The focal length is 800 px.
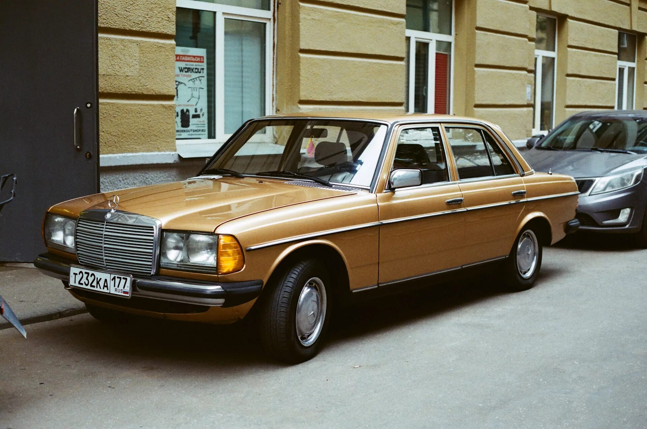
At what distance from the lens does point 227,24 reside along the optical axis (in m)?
9.98

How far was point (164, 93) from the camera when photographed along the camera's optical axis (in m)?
8.65

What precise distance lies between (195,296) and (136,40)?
4805mm

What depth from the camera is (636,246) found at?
31.1 feet

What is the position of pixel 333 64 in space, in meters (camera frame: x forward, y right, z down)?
(10.71, 0.14, -2.01)

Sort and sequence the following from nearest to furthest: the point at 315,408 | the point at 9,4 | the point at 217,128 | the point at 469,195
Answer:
the point at 315,408, the point at 469,195, the point at 9,4, the point at 217,128

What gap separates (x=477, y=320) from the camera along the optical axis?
19.5ft

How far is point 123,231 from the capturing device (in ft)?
15.0

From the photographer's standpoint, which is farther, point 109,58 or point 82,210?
point 109,58

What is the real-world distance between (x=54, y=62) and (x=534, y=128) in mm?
11340

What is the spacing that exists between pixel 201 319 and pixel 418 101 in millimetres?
9585

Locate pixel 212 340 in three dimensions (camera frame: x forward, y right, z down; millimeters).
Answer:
(5297, -737, 837)

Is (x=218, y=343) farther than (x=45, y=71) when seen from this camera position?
No

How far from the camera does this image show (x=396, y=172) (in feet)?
17.5

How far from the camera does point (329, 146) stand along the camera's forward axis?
557cm

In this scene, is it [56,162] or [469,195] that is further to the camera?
[56,162]

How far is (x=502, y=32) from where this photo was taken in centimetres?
1409

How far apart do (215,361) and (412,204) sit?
174 cm

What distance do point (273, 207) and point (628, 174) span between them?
5.82m

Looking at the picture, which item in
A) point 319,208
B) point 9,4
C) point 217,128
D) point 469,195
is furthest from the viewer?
point 217,128

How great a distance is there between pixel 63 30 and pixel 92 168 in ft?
4.17

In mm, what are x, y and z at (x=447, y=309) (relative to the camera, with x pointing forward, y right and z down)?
(6316, 975, 753)

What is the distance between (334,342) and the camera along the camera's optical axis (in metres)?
5.33
